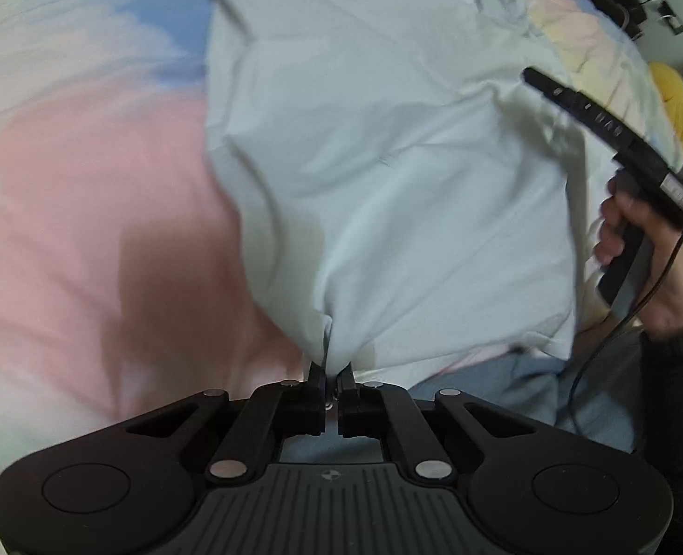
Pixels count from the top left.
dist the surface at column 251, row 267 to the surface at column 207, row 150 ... 3.1 inches
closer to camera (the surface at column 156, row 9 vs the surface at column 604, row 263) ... the surface at column 156, row 9
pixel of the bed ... column 79, row 215
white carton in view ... 0
